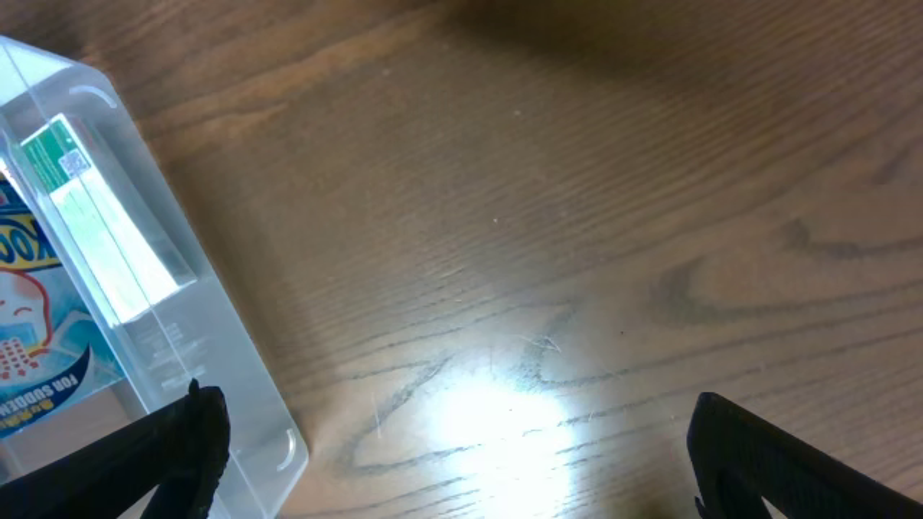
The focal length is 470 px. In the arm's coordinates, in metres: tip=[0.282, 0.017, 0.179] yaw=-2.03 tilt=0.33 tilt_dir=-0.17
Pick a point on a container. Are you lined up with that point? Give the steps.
Container: at (84, 173)
Where the gripper would land: (489, 281)
Gap right in the picture ≈ -0.235 m
Gap up in the picture ≈ 0.062 m
Picture right, in the arm's axes = (cos(yaw), sin(yaw)) = (cos(-2.03), sin(-2.03)) = (-0.443, -0.896)
Picture up, in the arm's axes = (-sin(yaw), cos(yaw)) = (0.896, -0.443)
Move = gap right * picture right + gap up * picture up = -0.235 * (-0.443, -0.896) + 0.062 * (0.896, -0.443) = (0.160, 0.183) m
Goal = tip + move = (0.282, 0.017) + (0.160, 0.183) = (0.442, 0.200) m
Distance to move = sqrt(0.160^2 + 0.183^2) = 0.243 m
Lined up (within 0.02 m)? 0.243 >= 0.02, so no
